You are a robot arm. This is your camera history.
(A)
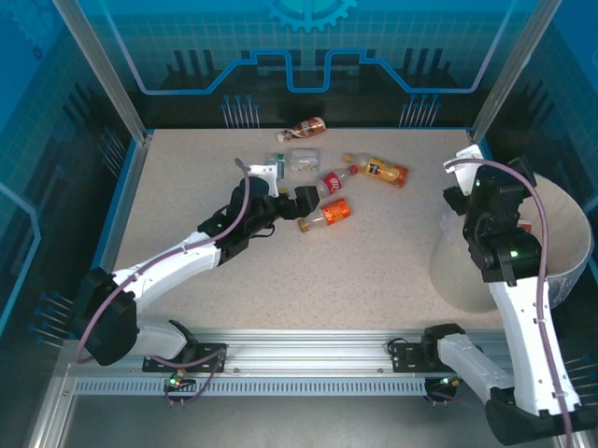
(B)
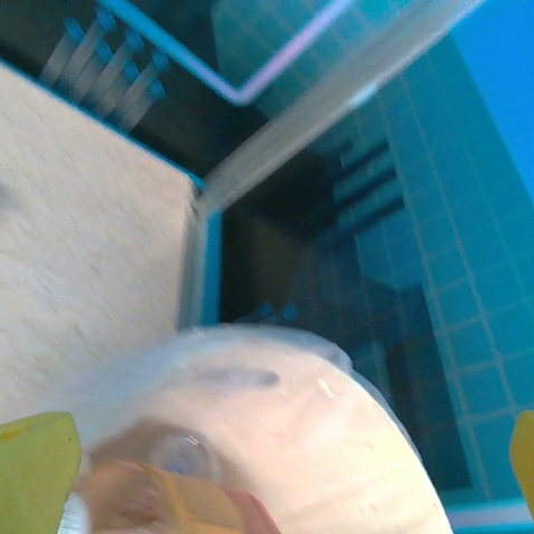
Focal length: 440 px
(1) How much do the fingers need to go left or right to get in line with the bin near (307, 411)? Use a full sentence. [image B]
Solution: The lateral move that lines the hand up with the bin near (307, 411) is 10 mm to the right.
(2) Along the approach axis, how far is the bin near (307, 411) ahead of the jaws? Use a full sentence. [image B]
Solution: Projected onto the approach axis, the distance from the fingertips to the bin near (307, 411) comes to 137 mm.
